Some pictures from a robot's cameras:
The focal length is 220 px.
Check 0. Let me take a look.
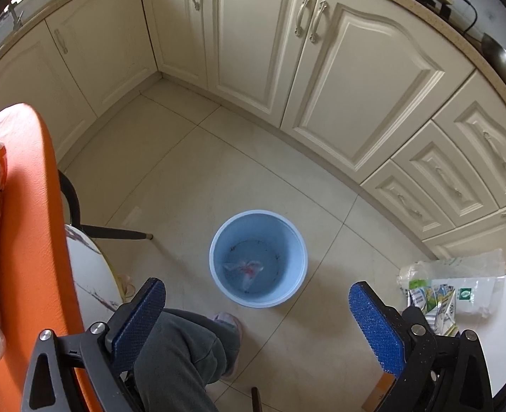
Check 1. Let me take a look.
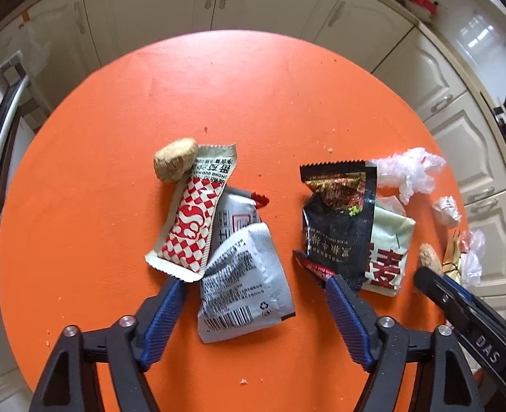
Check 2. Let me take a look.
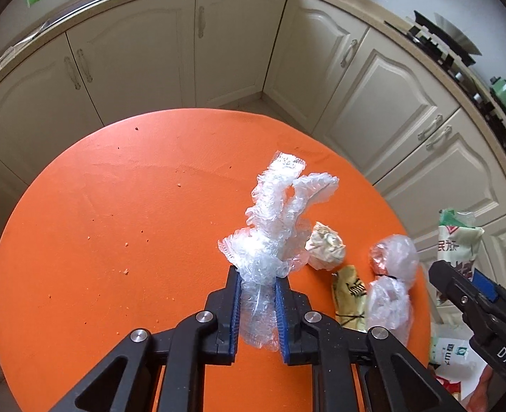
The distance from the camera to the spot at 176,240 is 8 in.
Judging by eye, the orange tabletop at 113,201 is 8 in from the camera.
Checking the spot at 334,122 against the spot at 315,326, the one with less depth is the spot at 315,326.
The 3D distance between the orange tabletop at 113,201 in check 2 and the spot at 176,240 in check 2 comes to 3 in.
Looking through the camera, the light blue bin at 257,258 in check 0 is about 31 in away.
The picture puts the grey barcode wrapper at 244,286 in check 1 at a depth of 5 in.
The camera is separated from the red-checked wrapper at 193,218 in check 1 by 5 in.
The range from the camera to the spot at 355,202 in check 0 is 34 in.
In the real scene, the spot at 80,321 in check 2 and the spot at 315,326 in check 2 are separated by 8 in, point to point.
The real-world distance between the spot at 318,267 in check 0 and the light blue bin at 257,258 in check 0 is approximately 9 in.
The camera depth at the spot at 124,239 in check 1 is 5 in.
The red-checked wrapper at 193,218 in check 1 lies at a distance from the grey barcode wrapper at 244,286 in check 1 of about 2 in.
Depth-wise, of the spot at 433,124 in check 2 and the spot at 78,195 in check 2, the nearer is the spot at 78,195 in check 2.
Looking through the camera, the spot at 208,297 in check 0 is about 28 in away.
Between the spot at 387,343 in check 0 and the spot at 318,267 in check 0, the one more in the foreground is the spot at 387,343 in check 0.
